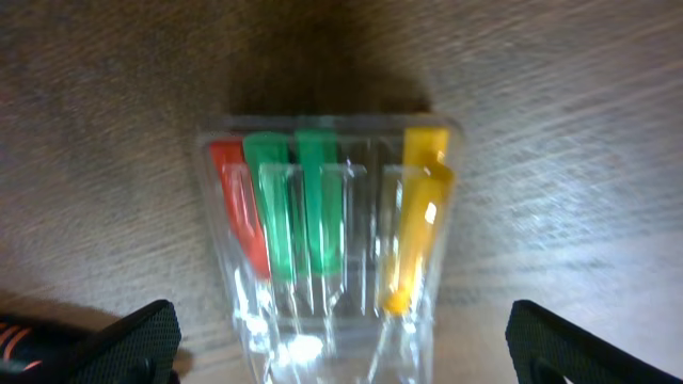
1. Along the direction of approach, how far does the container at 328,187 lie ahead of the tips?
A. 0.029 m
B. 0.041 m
A
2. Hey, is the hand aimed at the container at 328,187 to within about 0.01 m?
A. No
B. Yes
A
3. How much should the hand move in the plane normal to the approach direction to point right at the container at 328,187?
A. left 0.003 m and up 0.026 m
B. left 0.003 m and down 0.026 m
A
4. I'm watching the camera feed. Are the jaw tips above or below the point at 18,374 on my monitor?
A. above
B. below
A
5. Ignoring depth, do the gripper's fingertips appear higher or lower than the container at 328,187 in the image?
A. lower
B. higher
A
